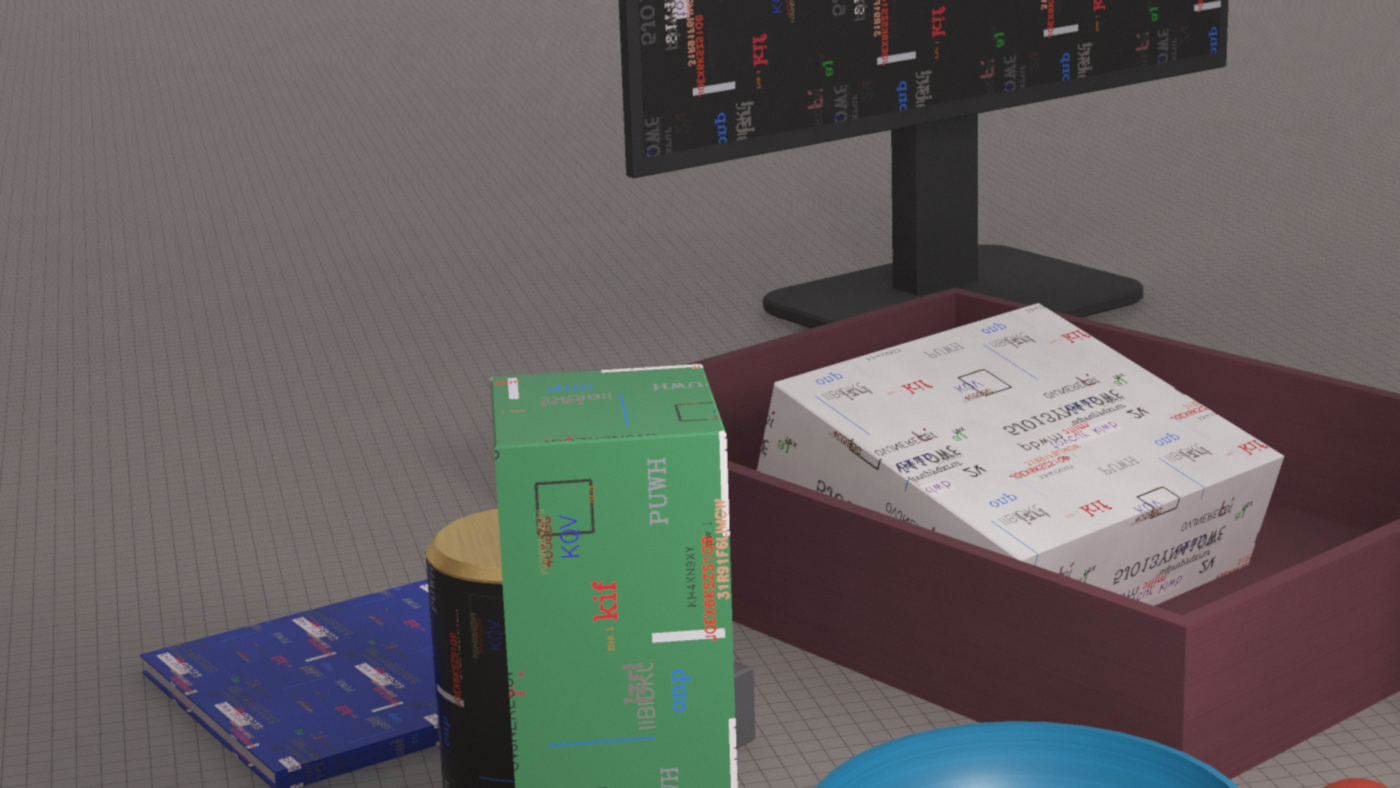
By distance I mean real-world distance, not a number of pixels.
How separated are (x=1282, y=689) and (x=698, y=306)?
743 mm

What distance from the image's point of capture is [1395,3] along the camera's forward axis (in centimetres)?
279.8

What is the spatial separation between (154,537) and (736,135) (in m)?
0.45

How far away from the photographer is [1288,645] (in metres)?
0.96

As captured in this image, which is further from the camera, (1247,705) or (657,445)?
(1247,705)

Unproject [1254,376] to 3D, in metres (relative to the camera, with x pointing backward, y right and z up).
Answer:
(-1.232, 0.283, 0.009)

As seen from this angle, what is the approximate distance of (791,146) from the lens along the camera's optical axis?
4.976ft

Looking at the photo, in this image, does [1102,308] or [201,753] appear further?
[1102,308]

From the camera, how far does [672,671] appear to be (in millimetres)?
776

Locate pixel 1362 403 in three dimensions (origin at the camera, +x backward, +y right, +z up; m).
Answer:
(-1.186, 0.325, -0.005)

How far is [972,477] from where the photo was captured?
1.07 m

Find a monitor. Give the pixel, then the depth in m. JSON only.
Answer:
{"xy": [910, 88], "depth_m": 1.564}

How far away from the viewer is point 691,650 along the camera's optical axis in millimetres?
774

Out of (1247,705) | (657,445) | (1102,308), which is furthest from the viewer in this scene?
(1102,308)

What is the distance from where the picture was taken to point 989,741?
90.6cm

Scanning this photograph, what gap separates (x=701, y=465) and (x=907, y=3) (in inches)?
33.30

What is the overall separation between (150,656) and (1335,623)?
1.697ft

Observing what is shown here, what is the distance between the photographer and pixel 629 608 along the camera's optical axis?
76.8 centimetres
